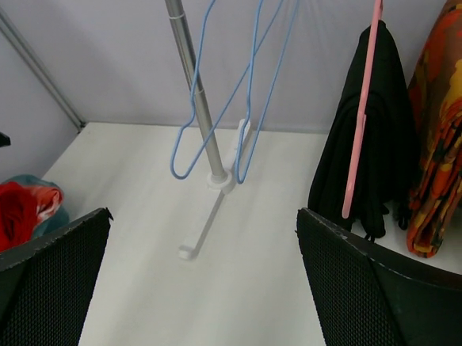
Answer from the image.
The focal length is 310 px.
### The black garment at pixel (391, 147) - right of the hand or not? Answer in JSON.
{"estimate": true}

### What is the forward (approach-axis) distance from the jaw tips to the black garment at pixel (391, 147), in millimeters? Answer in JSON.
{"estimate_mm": 167}

